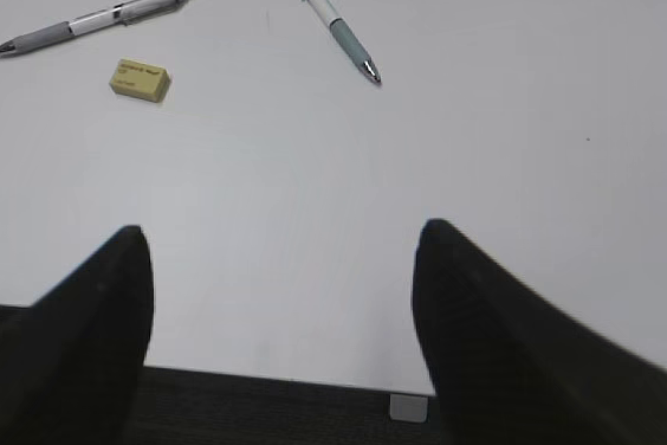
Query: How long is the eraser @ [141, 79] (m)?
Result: about 0.037 m
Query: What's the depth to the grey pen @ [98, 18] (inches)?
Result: about 16.1 in
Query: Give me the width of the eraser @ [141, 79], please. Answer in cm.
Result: about 2.4 cm
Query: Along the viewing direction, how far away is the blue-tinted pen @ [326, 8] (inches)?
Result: about 16.1 in
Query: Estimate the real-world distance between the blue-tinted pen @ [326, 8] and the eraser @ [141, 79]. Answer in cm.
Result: about 13.7 cm
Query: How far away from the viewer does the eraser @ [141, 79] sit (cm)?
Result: about 38.3 cm
